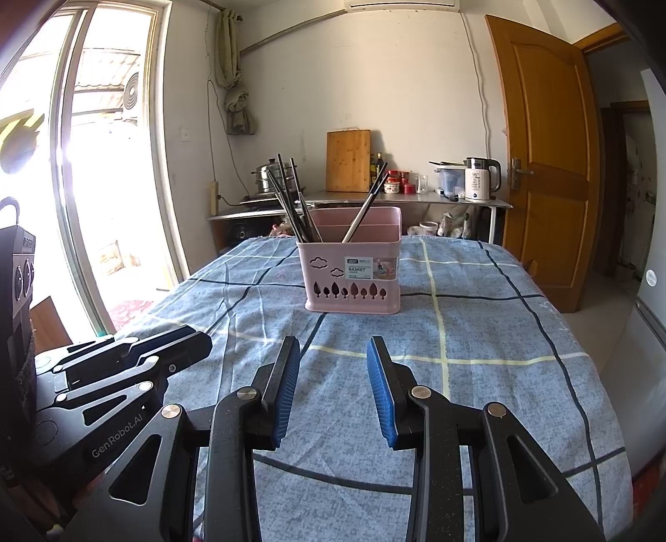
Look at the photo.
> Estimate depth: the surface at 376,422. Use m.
0.21 meters.
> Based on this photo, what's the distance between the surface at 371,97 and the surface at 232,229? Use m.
1.35 meters.
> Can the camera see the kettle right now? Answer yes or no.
Yes.
